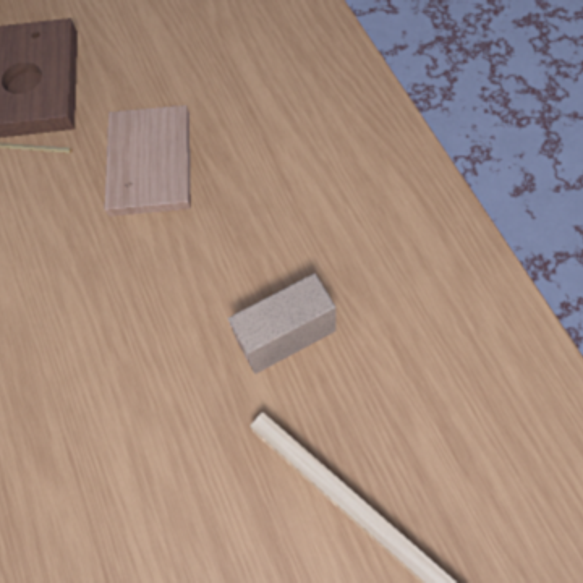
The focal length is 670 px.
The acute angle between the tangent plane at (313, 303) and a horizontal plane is 0°.
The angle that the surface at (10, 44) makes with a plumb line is 90°.
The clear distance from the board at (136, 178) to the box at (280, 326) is 10.3 centimetres.
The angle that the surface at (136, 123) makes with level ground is 0°.
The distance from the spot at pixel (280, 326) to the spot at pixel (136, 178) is 16.4 centimetres.
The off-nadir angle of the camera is 24°.
